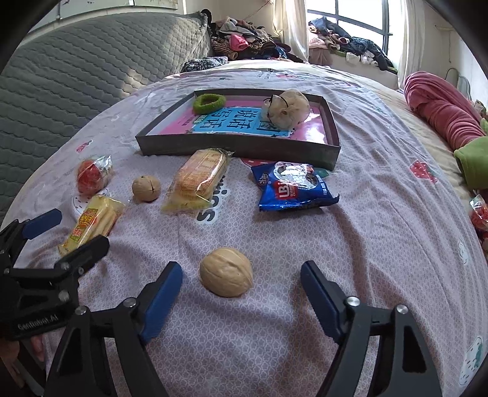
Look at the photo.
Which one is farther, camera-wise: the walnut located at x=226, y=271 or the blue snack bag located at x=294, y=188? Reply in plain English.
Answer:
From the camera's viewpoint, the farther of the walnut located at x=226, y=271 and the blue snack bag located at x=294, y=188 is the blue snack bag.
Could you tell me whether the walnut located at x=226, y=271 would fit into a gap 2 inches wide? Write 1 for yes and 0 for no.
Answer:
1
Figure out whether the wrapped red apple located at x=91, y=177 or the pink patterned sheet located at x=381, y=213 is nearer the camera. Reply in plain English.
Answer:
Of the pink patterned sheet located at x=381, y=213 and the wrapped red apple located at x=91, y=177, the camera is closer to the pink patterned sheet.
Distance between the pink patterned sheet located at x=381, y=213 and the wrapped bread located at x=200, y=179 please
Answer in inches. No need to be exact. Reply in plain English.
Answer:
In the real scene, the pink patterned sheet located at x=381, y=213 and the wrapped bread located at x=200, y=179 are separated by 7 inches, point to point.
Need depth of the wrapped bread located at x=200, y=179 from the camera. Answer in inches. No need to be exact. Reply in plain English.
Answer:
The estimated depth of the wrapped bread located at x=200, y=179 from the camera is 7 inches.
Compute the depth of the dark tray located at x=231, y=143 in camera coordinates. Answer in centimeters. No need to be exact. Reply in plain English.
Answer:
In this image, the depth of the dark tray located at x=231, y=143 is roughly 22 centimeters.
